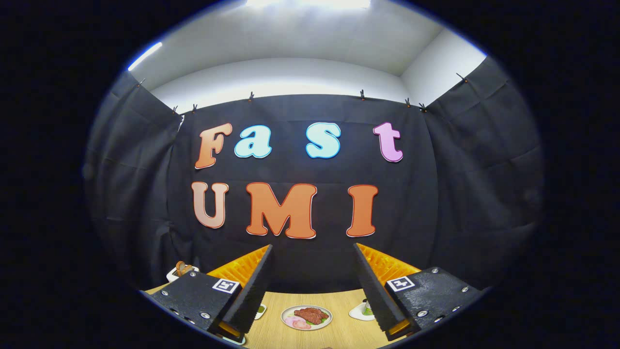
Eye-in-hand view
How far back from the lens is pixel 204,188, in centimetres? 78.2 centimetres
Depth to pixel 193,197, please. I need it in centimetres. 78.2 centimetres
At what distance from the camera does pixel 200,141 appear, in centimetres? 83.3 centimetres
